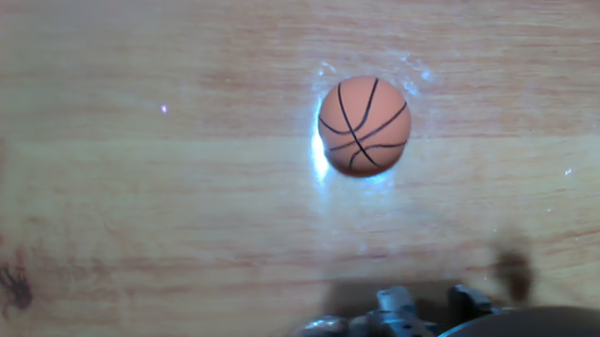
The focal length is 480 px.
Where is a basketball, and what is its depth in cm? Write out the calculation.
Location: (364, 118)
Endpoints: (364, 76), (364, 173)
Size in pixels = 173 − 76 = 97 px
True size ≈ 6.0 cm
Distance from the camera = focal length × true size ÷ size in pixels = 480 × 6.0 ÷ 97 = 29.7 cm
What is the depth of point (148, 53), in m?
0.34
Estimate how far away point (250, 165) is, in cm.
34.1
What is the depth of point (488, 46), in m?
0.34
